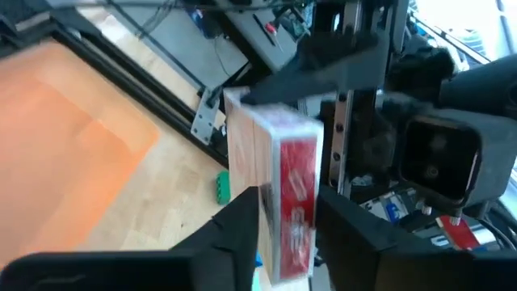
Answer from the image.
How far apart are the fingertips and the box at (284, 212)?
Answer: about 16mm
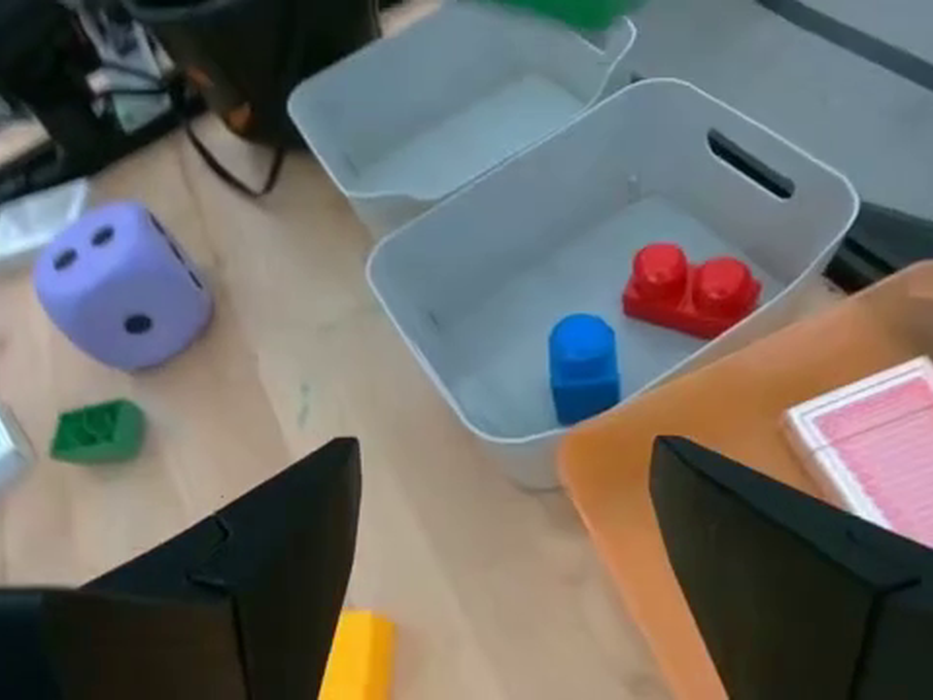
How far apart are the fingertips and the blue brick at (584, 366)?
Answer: about 186mm
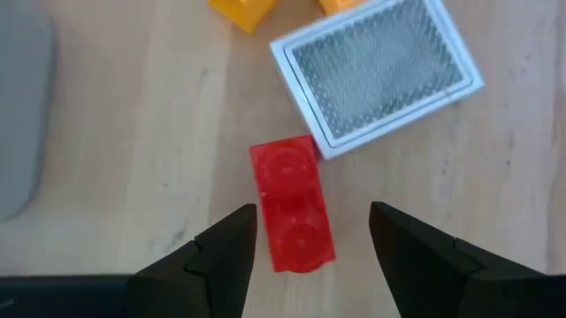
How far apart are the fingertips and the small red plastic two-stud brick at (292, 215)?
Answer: about 18mm
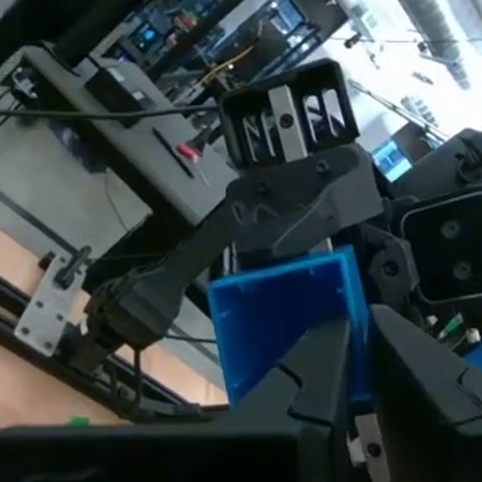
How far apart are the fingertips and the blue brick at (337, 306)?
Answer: about 10mm
